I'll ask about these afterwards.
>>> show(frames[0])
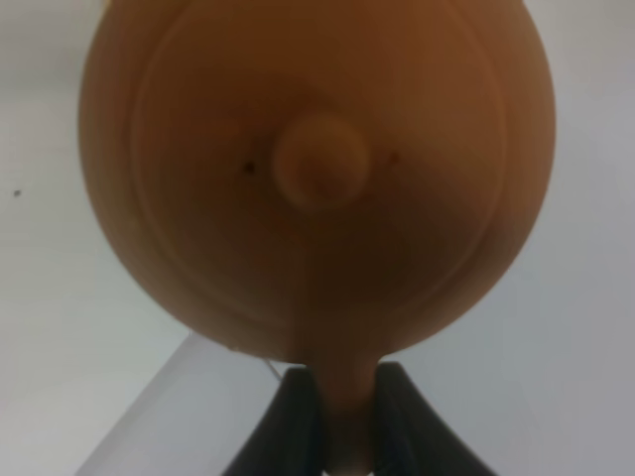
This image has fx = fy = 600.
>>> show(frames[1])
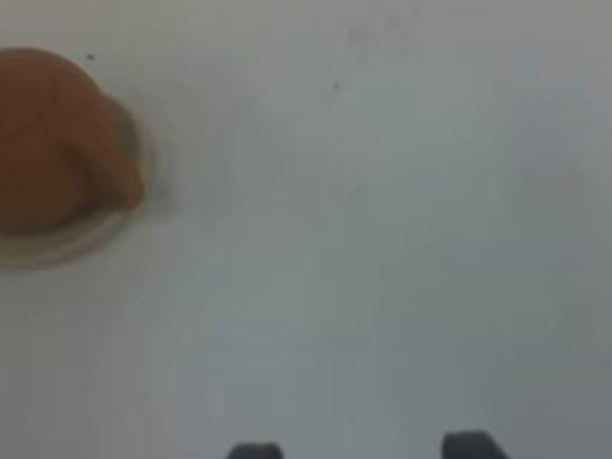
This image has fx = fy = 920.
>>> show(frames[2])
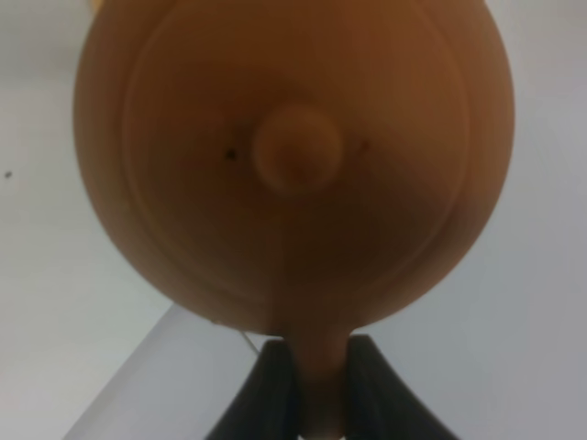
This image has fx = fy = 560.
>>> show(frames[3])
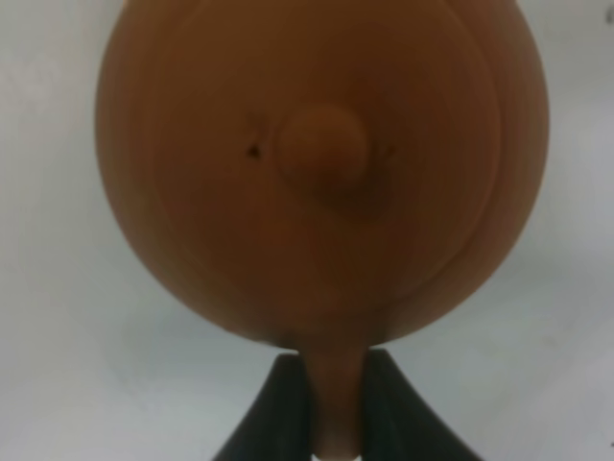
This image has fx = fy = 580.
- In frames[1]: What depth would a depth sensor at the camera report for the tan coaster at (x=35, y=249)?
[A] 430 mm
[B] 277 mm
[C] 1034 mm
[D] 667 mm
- A
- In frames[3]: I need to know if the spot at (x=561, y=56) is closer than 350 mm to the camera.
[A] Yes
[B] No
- A
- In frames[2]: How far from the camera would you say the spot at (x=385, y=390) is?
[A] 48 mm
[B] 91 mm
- B
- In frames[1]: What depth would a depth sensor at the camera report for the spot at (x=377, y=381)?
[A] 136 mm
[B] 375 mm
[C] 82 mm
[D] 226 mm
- B
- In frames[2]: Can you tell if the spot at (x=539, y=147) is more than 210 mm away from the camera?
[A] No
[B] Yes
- B
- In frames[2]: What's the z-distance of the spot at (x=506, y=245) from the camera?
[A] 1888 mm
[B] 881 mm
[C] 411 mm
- C
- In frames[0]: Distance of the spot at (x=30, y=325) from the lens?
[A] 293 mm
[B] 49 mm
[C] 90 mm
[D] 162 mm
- A
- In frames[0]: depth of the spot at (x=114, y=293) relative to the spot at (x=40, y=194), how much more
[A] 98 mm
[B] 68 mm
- A
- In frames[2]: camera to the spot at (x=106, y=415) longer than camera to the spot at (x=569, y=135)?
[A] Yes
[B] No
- A
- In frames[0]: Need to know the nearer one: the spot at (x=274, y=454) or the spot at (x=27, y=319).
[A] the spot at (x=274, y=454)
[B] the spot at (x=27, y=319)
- A
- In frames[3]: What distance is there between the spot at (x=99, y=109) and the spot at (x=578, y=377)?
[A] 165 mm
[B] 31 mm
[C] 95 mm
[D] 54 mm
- A
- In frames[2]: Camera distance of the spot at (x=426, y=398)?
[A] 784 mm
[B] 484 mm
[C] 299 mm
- B
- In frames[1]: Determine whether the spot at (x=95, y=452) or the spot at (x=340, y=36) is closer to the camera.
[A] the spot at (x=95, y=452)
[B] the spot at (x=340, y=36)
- A
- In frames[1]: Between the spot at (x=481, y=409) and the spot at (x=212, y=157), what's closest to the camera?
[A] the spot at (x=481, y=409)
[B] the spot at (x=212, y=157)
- A
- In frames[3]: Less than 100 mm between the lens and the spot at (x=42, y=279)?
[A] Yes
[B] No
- B
